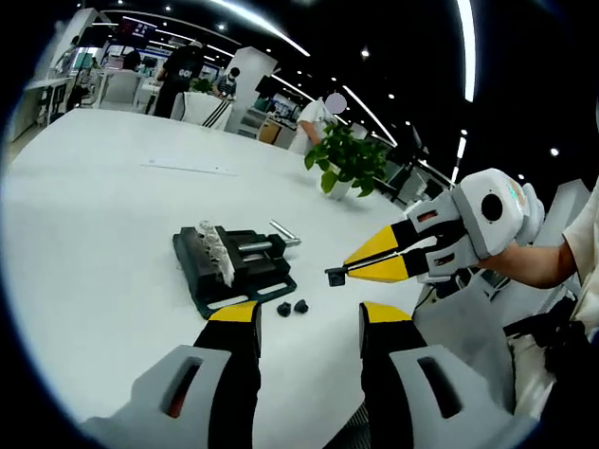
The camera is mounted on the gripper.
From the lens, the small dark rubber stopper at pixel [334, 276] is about 0.15 m away.
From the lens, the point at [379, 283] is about 0.43 m away.
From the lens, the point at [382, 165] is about 0.76 m away.
